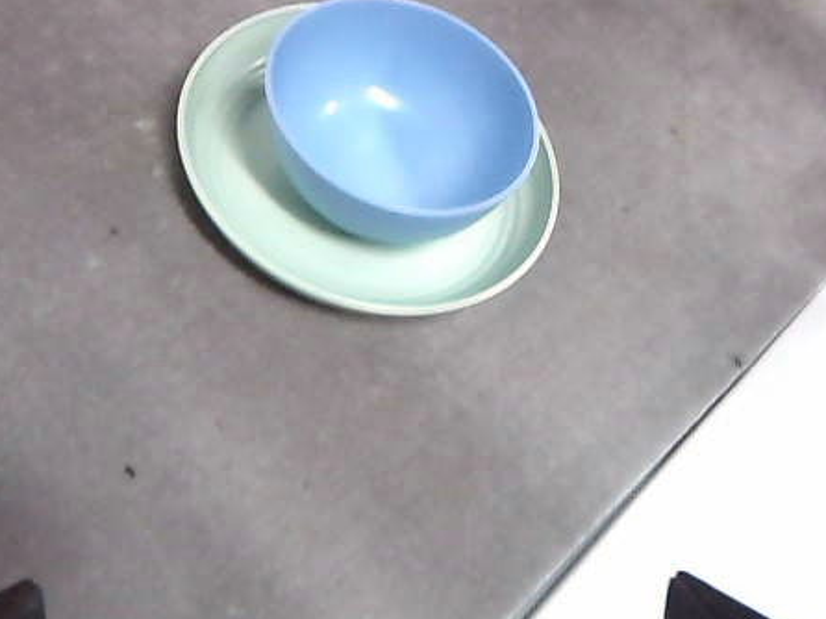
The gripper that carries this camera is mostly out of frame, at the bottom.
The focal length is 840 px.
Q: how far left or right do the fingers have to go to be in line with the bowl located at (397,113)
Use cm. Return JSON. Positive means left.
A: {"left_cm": -2.0}
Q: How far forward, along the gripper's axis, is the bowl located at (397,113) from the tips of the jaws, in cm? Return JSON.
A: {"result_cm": 38.6}
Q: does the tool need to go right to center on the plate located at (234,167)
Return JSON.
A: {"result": false}
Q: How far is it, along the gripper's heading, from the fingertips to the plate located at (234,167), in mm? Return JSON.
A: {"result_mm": 338}
